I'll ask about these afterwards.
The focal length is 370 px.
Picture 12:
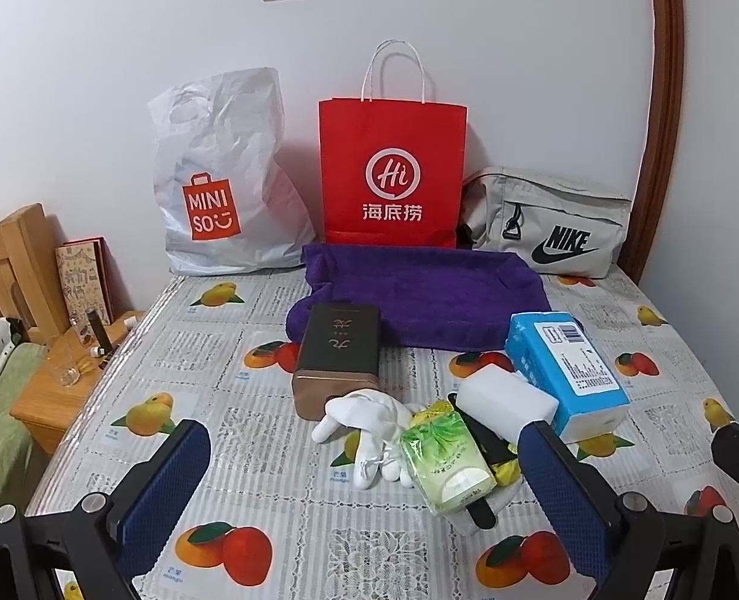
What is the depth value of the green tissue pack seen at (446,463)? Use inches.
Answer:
approximately 10.3 in
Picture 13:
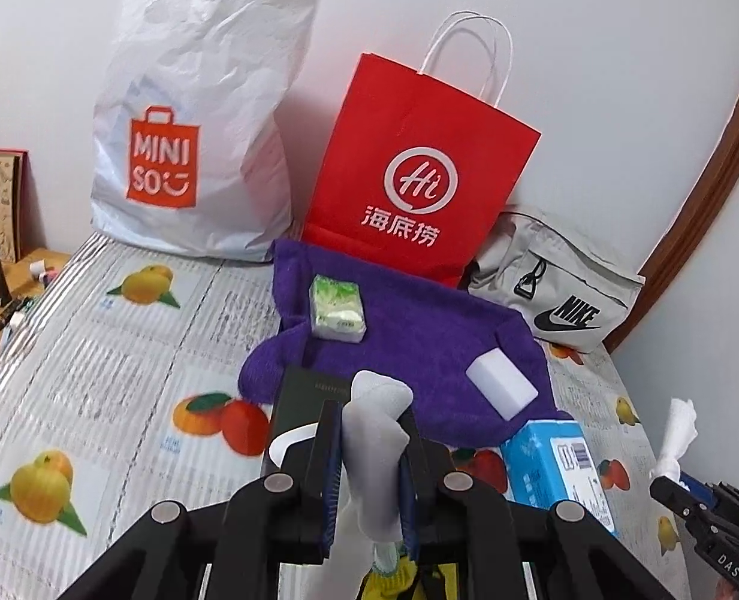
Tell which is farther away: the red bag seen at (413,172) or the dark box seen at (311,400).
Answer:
the red bag
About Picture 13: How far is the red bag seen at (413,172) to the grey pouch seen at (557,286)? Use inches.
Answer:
approximately 10.9 in
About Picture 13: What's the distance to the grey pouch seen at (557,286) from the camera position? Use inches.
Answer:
approximately 19.7 in
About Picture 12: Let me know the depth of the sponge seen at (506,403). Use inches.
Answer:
approximately 11.1 in
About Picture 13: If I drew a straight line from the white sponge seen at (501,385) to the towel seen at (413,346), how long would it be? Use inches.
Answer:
approximately 4.4 in
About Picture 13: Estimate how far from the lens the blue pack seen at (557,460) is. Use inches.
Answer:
approximately 11.7 in
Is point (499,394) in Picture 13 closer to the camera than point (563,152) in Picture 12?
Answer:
yes
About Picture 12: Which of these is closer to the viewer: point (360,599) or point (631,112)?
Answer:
point (360,599)
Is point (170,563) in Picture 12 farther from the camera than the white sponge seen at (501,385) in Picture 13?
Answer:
no
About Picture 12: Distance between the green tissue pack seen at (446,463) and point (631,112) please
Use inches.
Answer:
approximately 32.5 in
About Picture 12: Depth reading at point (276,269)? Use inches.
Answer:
approximately 23.8 in
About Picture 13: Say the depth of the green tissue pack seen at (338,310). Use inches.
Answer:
approximately 15.3 in
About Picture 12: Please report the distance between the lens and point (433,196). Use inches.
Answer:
approximately 22.6 in
